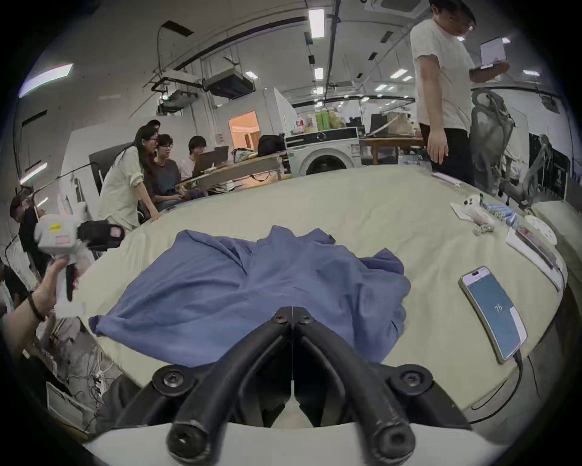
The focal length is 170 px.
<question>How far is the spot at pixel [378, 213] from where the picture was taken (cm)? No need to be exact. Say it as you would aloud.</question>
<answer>forty centimetres</answer>
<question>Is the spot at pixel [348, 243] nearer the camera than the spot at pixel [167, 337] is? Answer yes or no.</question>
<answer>no</answer>
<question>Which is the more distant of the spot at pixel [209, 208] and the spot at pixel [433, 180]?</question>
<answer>the spot at pixel [209, 208]</answer>
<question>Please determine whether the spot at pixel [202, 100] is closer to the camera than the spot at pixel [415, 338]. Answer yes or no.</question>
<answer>no</answer>
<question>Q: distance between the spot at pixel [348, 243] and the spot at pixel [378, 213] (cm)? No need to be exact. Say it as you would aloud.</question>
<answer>fifteen centimetres</answer>
